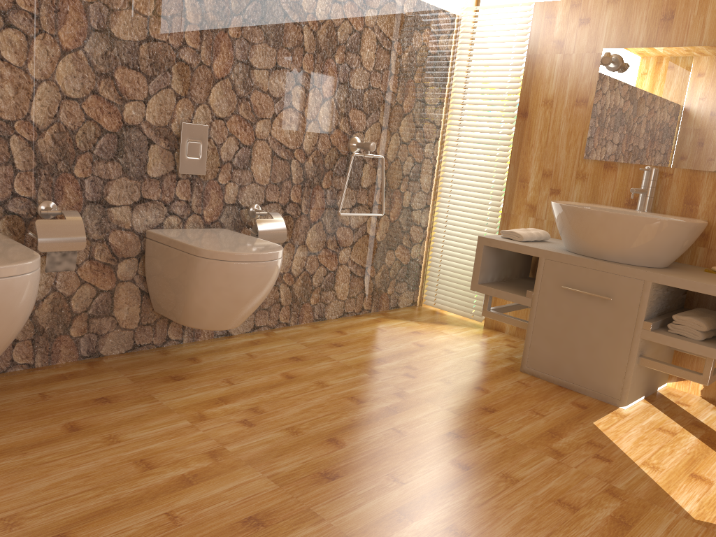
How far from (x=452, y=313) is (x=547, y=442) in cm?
166

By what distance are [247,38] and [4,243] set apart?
1271 mm

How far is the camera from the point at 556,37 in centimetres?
313

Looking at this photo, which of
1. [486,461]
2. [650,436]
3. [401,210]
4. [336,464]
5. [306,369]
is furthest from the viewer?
[401,210]

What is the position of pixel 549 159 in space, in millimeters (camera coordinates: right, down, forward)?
(987, -565, 3200)

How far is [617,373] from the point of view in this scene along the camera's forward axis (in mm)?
2526

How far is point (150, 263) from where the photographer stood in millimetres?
2402

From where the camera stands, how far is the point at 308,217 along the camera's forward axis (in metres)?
3.01

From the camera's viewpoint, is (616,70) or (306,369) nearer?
(306,369)

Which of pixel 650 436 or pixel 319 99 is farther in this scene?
pixel 319 99

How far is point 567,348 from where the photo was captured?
105 inches

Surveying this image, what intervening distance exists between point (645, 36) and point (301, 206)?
1.77m

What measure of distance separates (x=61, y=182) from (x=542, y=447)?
1881mm

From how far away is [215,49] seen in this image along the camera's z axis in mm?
2467

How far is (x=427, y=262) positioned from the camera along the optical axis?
3783 mm

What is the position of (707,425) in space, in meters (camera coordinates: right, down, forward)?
(1.38, 0.62, 2.44)

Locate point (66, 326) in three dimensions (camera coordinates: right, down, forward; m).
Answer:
(-1.07, 0.21, 2.27)

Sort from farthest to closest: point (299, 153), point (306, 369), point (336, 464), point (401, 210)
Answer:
point (401, 210)
point (299, 153)
point (306, 369)
point (336, 464)

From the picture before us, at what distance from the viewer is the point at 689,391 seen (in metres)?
2.80

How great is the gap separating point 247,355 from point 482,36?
2.17 metres

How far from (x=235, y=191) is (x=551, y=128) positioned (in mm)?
1646

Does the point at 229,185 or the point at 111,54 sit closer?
the point at 111,54

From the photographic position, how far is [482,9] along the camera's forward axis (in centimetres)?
358
